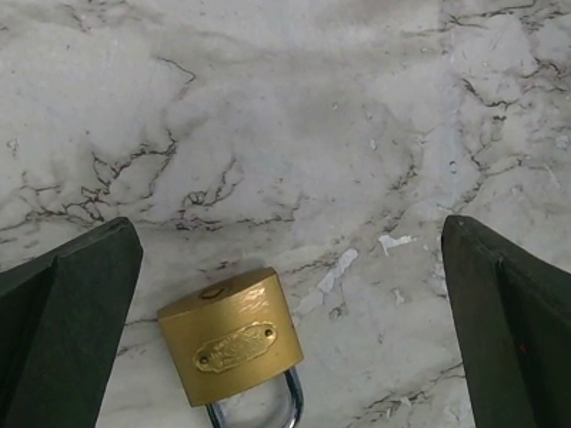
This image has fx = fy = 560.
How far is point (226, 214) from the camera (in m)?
0.224
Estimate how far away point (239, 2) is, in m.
0.217
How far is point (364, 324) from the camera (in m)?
0.247
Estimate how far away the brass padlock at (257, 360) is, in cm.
21.1
